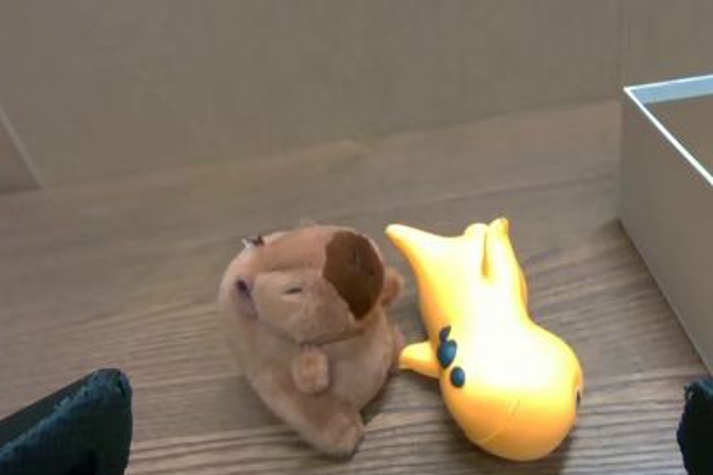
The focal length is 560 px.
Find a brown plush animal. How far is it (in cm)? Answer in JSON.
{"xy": [309, 288], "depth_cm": 24.7}
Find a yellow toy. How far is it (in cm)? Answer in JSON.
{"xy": [507, 369], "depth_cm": 23.8}
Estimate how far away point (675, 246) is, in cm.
30.9
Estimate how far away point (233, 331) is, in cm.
27.2
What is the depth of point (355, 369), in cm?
27.5
